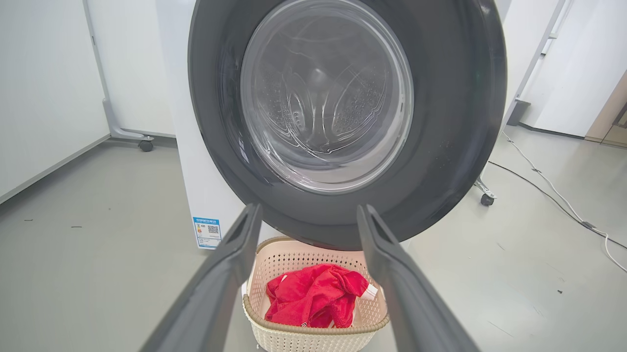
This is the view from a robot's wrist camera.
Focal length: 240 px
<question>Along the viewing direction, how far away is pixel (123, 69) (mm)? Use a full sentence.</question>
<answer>The range from the camera to pixel (123, 69) is 856 mm.</answer>
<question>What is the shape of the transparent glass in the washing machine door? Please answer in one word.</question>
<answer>Round</answer>
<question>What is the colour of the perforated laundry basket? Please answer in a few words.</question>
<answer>Cream or light beige</answer>
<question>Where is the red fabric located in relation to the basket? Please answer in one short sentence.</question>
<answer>The red fabric is in the basket.</answer>
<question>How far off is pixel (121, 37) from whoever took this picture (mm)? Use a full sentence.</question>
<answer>The distance between the camera and pixel (121, 37) comes out to 800 mm.</answer>
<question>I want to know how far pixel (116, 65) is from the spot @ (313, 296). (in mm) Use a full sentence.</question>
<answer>The Euclidean distance from pixel (116, 65) to the spot @ (313, 296) measures 1036 mm.</answer>
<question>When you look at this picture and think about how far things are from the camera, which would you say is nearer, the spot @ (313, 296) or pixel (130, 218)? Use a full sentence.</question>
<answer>Between the spot @ (313, 296) and pixel (130, 218), the one closer to the camera is the spot @ (313, 296).</answer>
